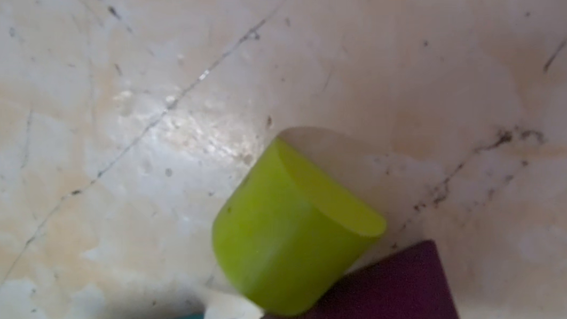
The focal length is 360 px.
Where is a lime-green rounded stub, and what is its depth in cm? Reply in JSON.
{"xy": [293, 228], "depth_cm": 8.2}
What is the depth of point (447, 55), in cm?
8.5
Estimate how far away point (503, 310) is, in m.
0.110
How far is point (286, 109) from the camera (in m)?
0.091
